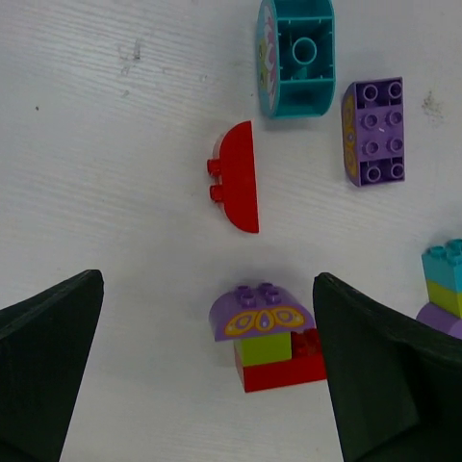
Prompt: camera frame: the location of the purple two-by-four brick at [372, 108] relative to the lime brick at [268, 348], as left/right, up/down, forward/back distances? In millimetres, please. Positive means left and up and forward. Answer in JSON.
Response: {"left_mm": -62, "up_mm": 146, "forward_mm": -9}

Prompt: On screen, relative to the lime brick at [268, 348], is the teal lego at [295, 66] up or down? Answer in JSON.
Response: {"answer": "up"}

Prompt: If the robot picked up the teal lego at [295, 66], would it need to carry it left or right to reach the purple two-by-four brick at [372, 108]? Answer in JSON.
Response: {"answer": "right"}

